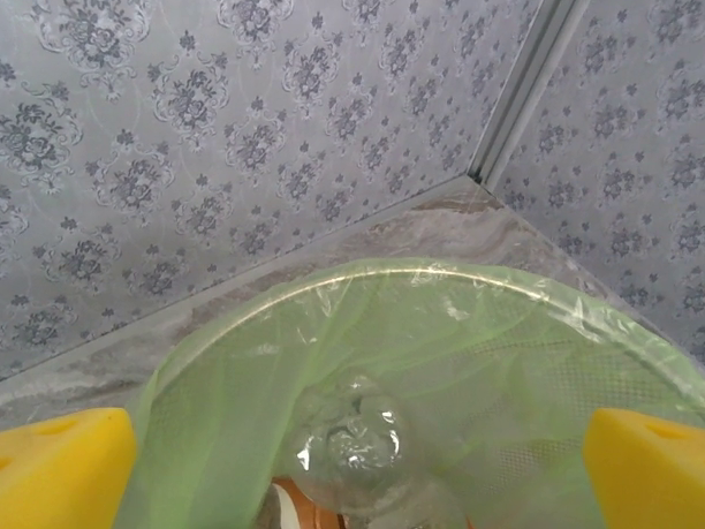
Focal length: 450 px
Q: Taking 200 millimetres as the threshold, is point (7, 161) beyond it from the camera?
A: Yes.
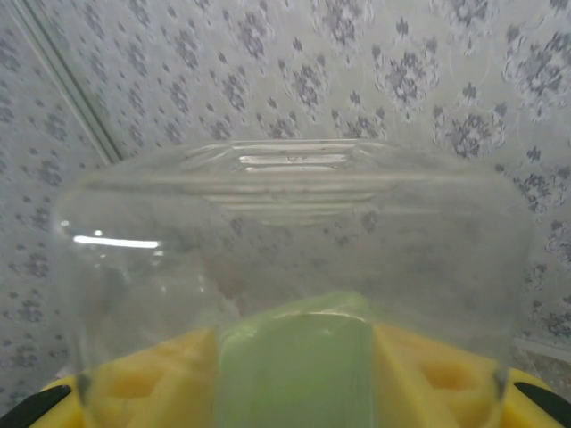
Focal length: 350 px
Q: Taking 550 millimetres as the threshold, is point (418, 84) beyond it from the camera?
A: No.
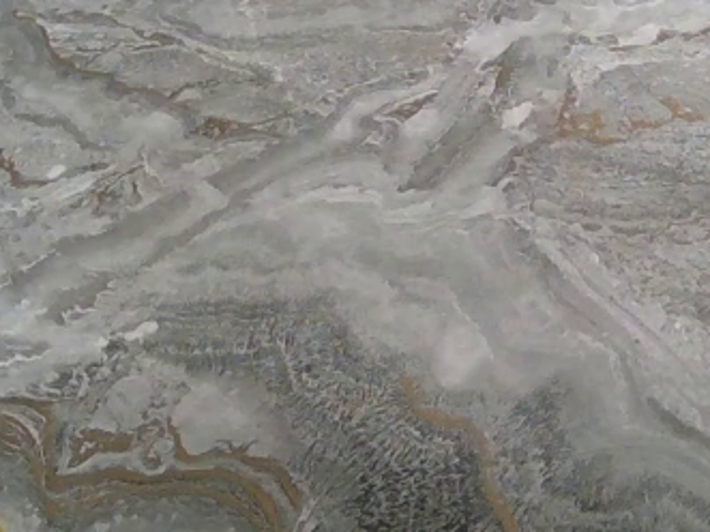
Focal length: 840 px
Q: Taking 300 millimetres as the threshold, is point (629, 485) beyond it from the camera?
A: No.
